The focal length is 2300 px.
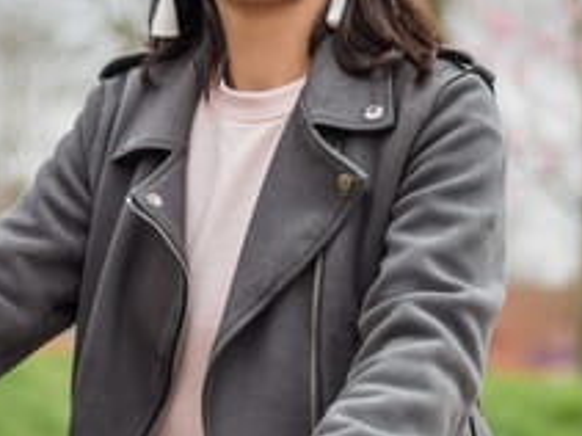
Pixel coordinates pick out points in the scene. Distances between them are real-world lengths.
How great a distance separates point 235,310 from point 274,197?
5.2 inches

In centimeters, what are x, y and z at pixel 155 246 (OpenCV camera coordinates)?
(-15, 3, 248)

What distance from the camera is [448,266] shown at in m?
2.31

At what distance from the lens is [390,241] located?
92.1 inches

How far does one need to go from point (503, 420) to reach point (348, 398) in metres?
12.6

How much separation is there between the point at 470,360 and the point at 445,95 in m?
0.32

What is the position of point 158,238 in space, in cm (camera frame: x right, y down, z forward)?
(-14, 2, 247)

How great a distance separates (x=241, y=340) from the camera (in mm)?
2374

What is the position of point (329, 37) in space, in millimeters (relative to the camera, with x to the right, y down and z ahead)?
(43, -199, 2528)

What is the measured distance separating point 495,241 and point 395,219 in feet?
0.35

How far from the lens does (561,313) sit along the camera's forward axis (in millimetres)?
49282

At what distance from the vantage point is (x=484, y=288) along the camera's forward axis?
7.66ft

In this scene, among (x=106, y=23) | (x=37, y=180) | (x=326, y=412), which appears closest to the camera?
(x=326, y=412)

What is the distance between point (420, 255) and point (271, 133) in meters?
0.30

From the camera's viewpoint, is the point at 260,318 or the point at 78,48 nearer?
the point at 260,318

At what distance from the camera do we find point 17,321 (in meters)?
2.55

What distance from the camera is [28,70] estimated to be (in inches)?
1273

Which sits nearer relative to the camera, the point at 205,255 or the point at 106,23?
the point at 205,255

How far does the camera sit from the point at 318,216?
2.38m

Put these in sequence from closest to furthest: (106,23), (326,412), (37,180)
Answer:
(326,412) < (37,180) < (106,23)

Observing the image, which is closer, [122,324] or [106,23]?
[122,324]

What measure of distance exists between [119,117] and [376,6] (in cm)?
33

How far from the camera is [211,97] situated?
261 centimetres
